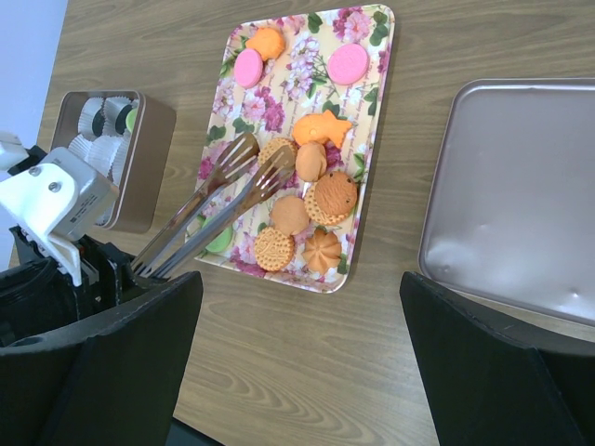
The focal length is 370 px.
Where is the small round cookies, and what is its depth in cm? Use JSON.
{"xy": [290, 214], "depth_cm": 37.0}
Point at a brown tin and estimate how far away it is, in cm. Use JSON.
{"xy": [151, 172], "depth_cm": 48.0}
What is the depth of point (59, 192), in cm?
19.0
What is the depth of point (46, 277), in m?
0.223
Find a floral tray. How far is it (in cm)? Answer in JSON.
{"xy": [302, 70], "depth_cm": 40.0}
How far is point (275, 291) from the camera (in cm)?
39.5
